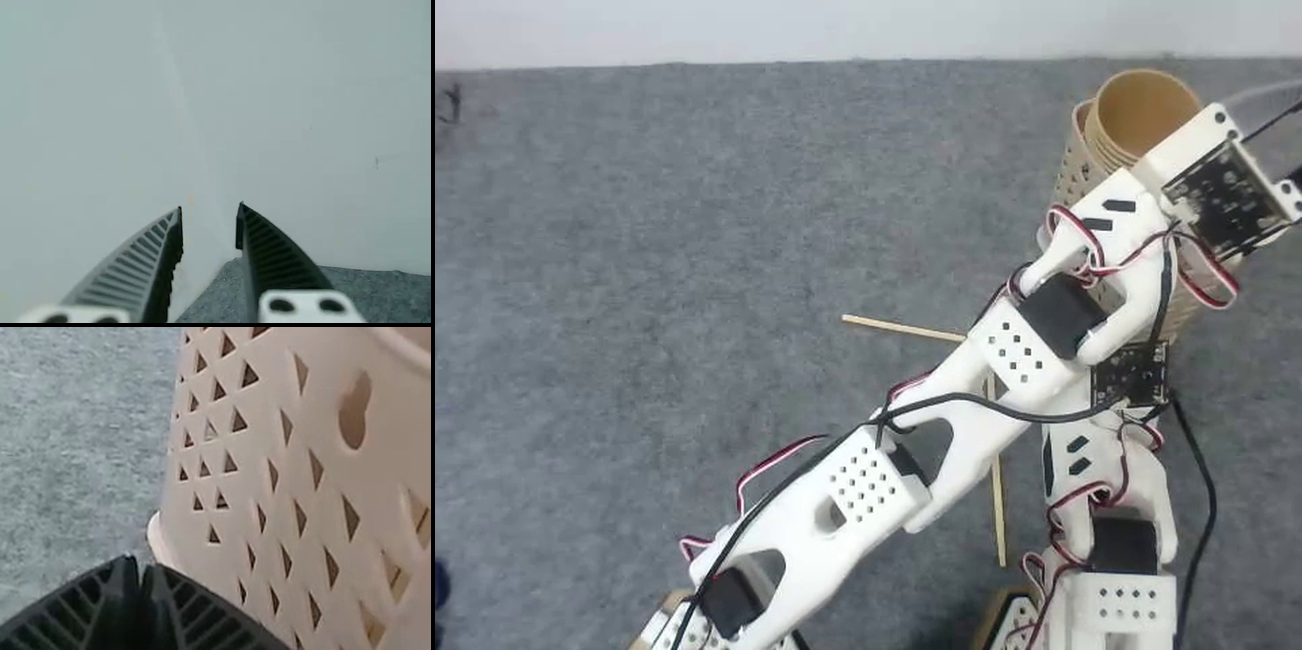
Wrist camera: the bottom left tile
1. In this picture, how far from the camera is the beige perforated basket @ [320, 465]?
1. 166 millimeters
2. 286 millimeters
1. 166 millimeters
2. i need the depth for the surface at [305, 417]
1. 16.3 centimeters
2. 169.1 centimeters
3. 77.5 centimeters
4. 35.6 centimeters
1. 16.3 centimeters
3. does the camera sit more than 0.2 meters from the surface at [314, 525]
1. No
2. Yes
1. No
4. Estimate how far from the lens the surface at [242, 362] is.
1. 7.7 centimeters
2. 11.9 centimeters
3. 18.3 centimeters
3. 18.3 centimeters
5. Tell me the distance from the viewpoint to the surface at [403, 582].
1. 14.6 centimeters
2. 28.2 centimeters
1. 14.6 centimeters
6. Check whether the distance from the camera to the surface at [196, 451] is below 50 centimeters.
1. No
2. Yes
2. Yes
